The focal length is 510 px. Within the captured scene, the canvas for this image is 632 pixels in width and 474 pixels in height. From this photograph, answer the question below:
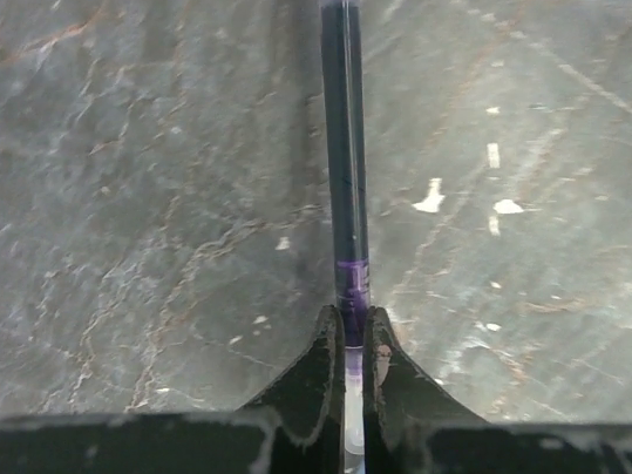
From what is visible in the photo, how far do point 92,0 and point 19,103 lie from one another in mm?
32

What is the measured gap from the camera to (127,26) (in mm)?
132

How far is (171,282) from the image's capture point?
155mm

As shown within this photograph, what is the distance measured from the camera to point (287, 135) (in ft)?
0.47

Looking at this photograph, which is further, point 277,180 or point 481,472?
point 277,180

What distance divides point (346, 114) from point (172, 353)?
92 mm

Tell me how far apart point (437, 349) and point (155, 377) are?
93 millimetres

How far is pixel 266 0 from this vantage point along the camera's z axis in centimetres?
13.1

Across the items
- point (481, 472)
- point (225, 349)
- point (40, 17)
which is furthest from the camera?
point (225, 349)

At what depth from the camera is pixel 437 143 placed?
14.5 cm

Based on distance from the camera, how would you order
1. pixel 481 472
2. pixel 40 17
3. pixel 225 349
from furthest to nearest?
pixel 225 349, pixel 40 17, pixel 481 472

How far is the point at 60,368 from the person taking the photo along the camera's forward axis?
16.3 cm

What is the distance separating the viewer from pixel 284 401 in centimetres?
8.1

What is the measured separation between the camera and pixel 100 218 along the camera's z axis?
0.485 ft

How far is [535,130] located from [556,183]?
0.02m

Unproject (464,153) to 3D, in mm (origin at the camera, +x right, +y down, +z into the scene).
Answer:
(44, -25, 146)

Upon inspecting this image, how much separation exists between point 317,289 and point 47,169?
81 mm

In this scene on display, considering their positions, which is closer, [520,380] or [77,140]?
[77,140]

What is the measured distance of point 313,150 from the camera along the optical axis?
0.473 feet

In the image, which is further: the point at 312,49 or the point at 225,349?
the point at 225,349

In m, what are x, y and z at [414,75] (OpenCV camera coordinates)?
(0.027, -0.044, 0.138)

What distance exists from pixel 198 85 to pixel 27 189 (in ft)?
0.18

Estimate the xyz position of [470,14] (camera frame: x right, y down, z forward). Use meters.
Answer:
(0.042, -0.059, 0.134)
